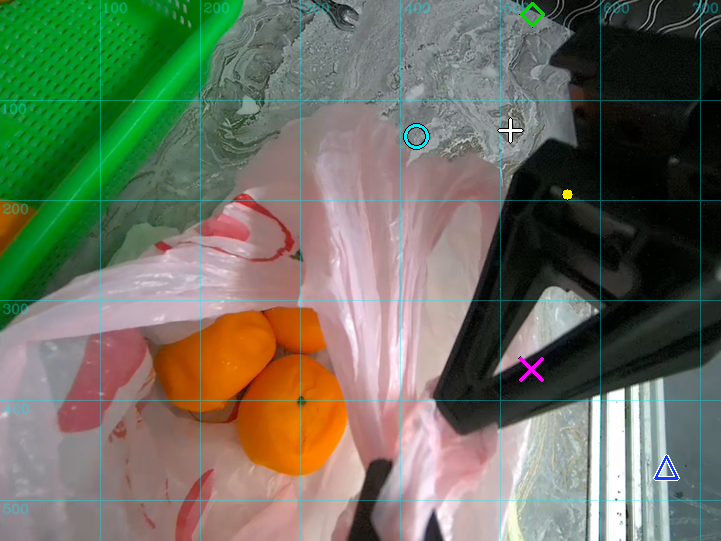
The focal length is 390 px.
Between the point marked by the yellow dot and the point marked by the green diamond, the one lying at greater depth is the point marked by the green diamond.
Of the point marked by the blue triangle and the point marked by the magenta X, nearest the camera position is the point marked by the magenta X.
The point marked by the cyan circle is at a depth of 0.411 metres.
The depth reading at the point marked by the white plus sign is 0.441 metres.
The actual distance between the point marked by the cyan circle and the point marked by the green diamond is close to 0.275 metres.
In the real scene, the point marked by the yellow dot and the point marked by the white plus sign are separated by 0.378 metres, point to point.
